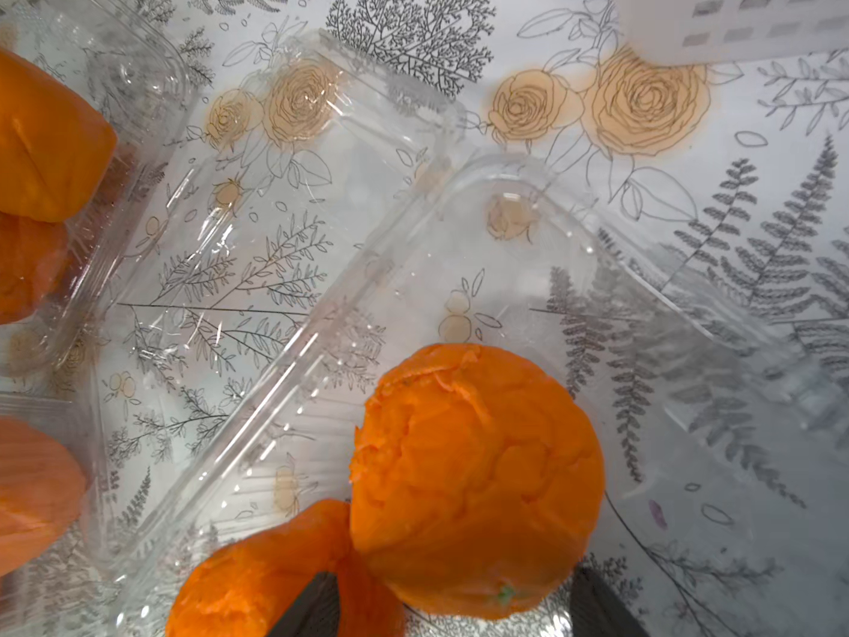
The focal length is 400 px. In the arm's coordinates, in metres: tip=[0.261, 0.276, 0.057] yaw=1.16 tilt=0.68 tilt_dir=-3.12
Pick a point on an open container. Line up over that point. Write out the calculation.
Open container: at (492, 205)
Going straight down, the gripper lands at: (451, 593)
Error right in the image: about 0.000 m
Error up in the image: about 0.115 m
Image right, in the arm's axes = (cos(yaw), sin(yaw)) = (cos(1.16), sin(1.16)) = (0.399, 0.917)
Image up, in the arm's axes = (-sin(yaw), cos(yaw)) = (-0.917, 0.399)
Move = error right * image right + error up * image up = 0.000 * (0.399, 0.917) + 0.115 * (-0.917, 0.399) = (-0.105, 0.046) m
New position = tip + move = (0.261, 0.276) + (-0.105, 0.046) = (0.156, 0.322) m
Distance to move = sqrt((-0.105)^2 + 0.046^2) = 0.115 m
Lined up before the move (within 0.02 m)? 0.115 >= 0.02, so no
